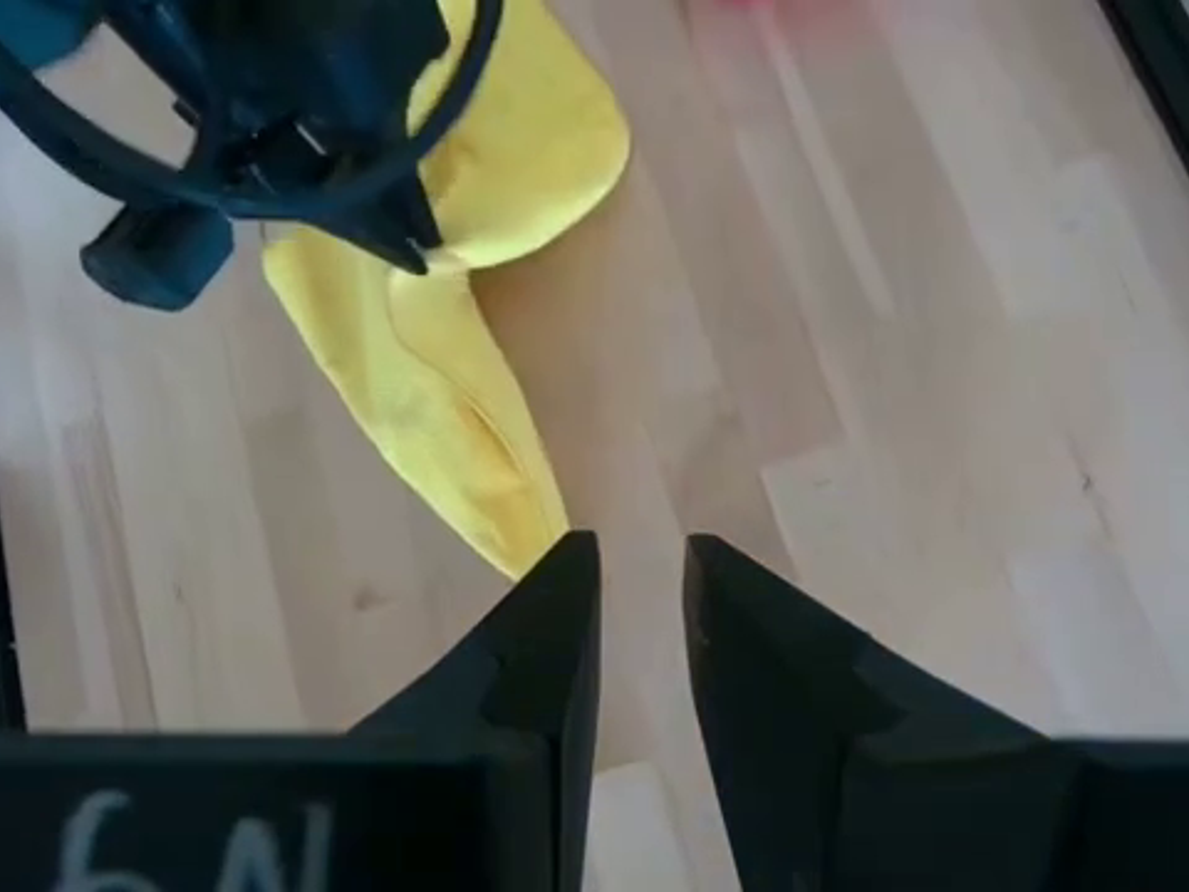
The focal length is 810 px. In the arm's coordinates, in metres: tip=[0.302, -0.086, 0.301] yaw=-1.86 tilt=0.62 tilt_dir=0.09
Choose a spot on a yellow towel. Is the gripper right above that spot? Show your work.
Yellow towel: pixel (521, 169)
Where the gripper would land: (744, 605)
Gap right in the image ≈ -0.108 m
Gap up in the image ≈ 0.230 m
Image right, in the arm's axes = (cos(yaw), sin(yaw)) = (cos(-1.86), sin(-1.86)) = (-0.285, -0.958)
Image up, in the arm's axes = (-sin(yaw), cos(yaw)) = (0.958, -0.285)
Move = gap right × image right + gap up × image up = -0.108 × (-0.285, -0.958) + 0.230 × (0.958, -0.285) = (0.251, 0.038) m
New position = tip + move = (0.302, -0.086) + (0.251, 0.038) = (0.553, -0.048) m
Distance to move = √(0.251² + 0.038²) = 0.254 m
Lined up (within 0.02 m)? 0.254 ≥ 0.02, so no
